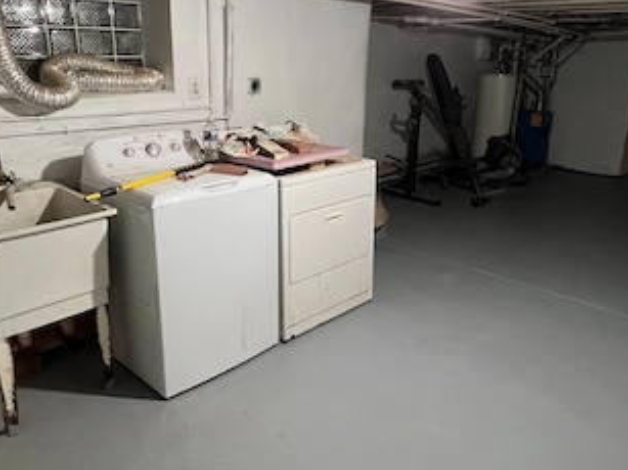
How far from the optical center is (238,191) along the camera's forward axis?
2.34 m

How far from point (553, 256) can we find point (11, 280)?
145 inches

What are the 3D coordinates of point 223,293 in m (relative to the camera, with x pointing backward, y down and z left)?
(-2.42, 0.26, 0.42)

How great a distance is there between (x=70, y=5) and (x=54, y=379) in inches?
74.9

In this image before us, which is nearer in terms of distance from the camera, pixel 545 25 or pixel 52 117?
pixel 52 117

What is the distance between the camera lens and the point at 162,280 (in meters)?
2.18

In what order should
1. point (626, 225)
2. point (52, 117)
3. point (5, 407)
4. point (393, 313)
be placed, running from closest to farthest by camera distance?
1. point (5, 407)
2. point (52, 117)
3. point (393, 313)
4. point (626, 225)

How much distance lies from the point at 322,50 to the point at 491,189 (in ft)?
9.89

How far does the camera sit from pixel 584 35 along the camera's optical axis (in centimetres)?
616

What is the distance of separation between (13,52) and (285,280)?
169 cm

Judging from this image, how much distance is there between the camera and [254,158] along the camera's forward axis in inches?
104

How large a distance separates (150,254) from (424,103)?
4284 mm

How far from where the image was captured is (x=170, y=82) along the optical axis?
9.44 ft

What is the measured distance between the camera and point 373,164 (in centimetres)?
296

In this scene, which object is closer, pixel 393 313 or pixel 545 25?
pixel 393 313

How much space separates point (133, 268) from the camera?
228 cm

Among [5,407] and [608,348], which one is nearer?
[5,407]

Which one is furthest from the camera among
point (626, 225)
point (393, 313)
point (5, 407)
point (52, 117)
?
point (626, 225)

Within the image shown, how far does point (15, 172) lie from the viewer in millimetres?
2502

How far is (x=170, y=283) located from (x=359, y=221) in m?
1.21

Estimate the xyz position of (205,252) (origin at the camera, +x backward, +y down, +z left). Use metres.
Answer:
(-2.30, 0.07, 0.48)

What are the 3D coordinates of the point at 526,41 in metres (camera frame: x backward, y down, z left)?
(-6.55, -2.61, -2.86)

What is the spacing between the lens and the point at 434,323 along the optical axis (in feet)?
9.84
